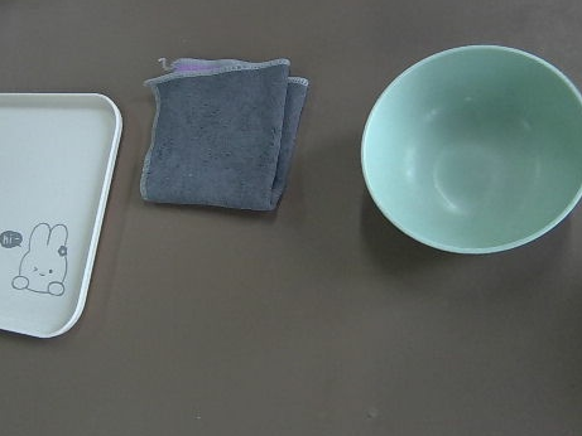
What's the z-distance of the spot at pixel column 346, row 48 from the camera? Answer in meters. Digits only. 0.466
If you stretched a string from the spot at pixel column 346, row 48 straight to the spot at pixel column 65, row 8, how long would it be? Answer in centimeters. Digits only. 30.5
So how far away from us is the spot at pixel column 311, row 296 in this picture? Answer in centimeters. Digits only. 43.1
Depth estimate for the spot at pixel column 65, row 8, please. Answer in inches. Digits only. 22.7
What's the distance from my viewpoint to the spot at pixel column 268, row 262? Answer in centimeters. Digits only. 44.7
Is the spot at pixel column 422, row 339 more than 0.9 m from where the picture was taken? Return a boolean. false
